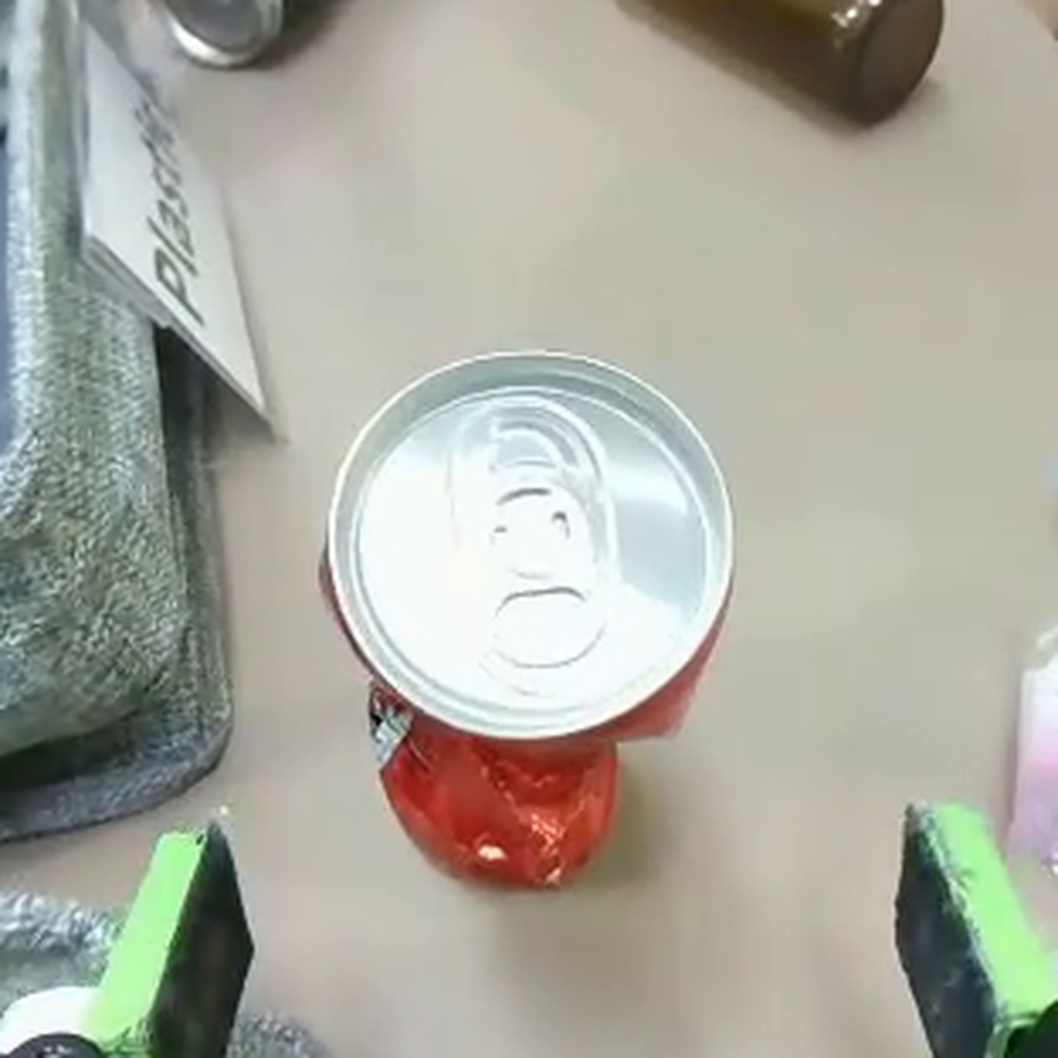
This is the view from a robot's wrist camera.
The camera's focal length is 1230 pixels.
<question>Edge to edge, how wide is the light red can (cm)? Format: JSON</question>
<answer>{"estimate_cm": 4.8}</answer>
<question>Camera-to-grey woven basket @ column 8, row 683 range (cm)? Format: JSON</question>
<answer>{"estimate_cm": 20.6}</answer>
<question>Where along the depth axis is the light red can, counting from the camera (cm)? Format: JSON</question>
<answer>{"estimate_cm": 15.3}</answer>
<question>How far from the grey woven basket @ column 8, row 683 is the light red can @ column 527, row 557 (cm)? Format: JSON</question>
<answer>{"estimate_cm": 11.0}</answer>
